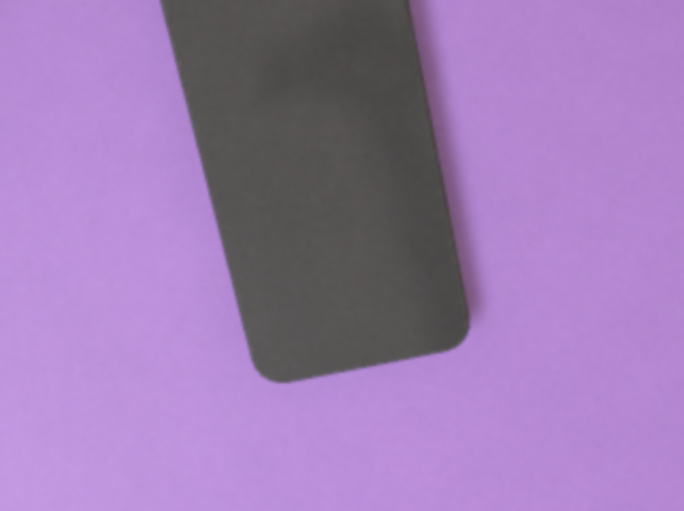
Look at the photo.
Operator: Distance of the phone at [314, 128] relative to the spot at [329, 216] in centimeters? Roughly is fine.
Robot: 3
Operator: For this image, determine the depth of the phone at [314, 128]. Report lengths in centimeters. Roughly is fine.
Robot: 34
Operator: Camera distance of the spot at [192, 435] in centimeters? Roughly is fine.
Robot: 38
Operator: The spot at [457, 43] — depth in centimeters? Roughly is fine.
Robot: 34
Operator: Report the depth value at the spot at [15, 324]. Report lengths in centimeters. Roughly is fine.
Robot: 37
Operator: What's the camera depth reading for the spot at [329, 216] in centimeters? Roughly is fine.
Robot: 35
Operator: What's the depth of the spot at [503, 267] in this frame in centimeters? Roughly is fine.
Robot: 36
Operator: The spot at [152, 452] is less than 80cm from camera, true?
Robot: Yes.
